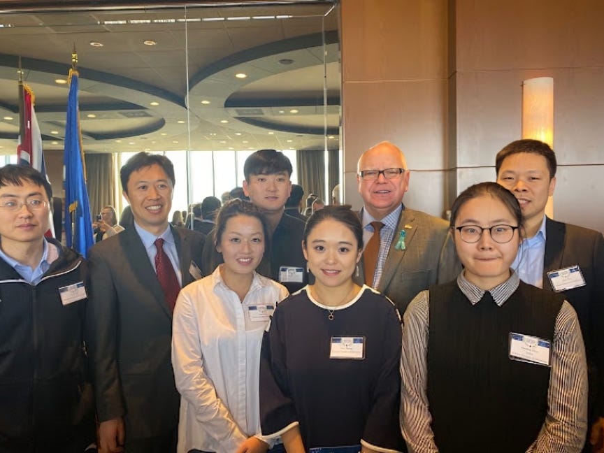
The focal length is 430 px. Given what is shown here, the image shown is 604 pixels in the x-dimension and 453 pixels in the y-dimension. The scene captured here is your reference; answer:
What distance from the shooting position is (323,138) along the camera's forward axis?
11.5 ft

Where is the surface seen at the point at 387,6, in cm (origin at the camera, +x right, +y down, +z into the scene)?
(63, -161, 319)

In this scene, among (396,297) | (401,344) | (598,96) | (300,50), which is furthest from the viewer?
(300,50)

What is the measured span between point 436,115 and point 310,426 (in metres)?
2.48

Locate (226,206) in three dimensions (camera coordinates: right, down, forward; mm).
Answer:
(-358, -95, 2071)

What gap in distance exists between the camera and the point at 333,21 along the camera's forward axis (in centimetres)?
335

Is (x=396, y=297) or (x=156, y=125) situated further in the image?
(x=156, y=125)

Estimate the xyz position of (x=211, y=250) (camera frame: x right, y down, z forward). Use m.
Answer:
(-0.48, 0.13, 2.31)

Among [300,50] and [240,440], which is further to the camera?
[300,50]

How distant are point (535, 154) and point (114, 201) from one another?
10.9ft

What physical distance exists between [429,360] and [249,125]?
10.2ft

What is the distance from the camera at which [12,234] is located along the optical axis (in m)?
1.86

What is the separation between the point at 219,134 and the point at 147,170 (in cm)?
194

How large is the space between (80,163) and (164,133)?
891 mm

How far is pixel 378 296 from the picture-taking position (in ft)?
5.57

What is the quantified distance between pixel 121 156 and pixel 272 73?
7.32ft

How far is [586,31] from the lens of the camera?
3.06 meters

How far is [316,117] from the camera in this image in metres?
3.64

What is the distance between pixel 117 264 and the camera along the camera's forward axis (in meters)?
2.08

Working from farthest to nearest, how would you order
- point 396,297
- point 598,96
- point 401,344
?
point 598,96 > point 396,297 > point 401,344

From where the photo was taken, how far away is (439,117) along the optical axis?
10.7 ft

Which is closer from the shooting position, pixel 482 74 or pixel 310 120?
pixel 482 74

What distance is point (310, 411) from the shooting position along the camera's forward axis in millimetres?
1613
